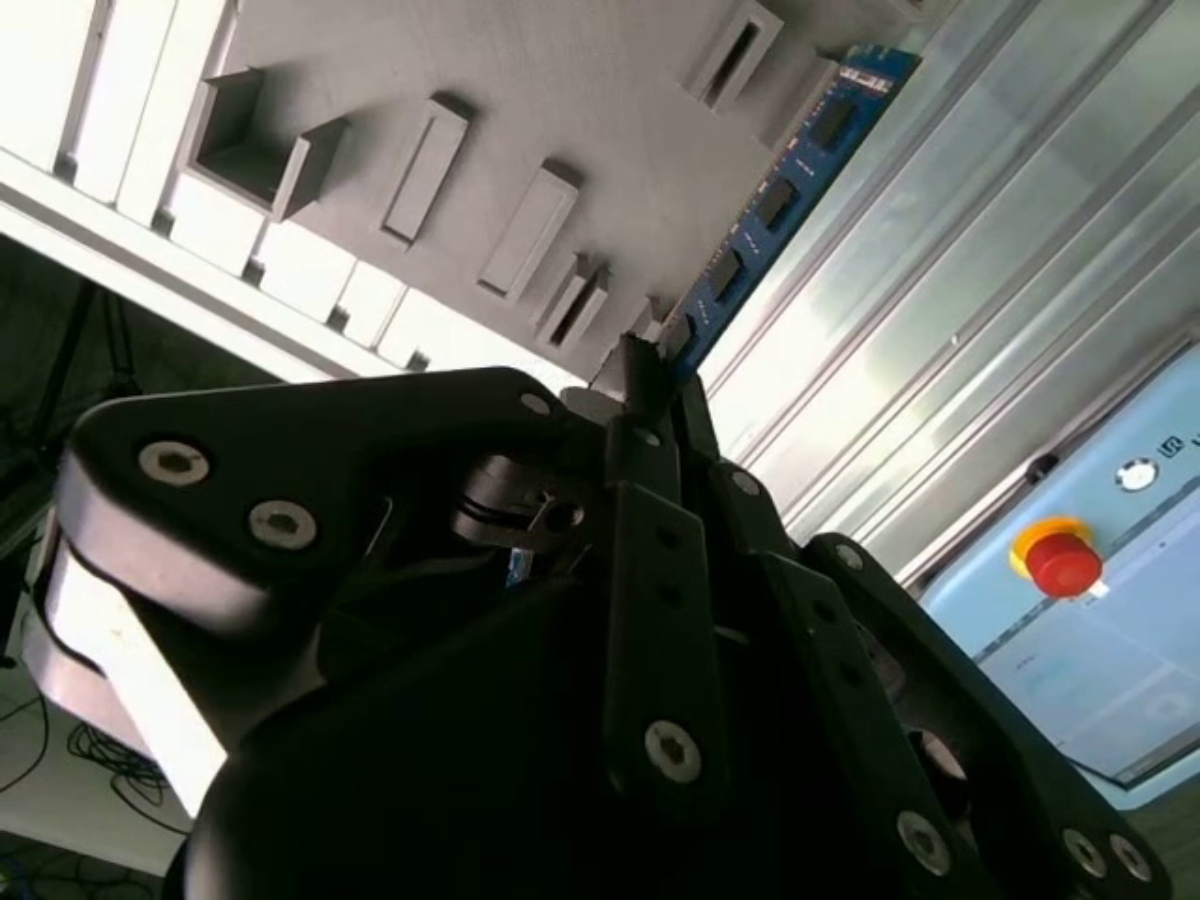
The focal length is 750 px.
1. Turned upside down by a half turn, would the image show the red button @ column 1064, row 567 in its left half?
yes
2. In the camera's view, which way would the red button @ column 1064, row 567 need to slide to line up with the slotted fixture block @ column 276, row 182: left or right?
left
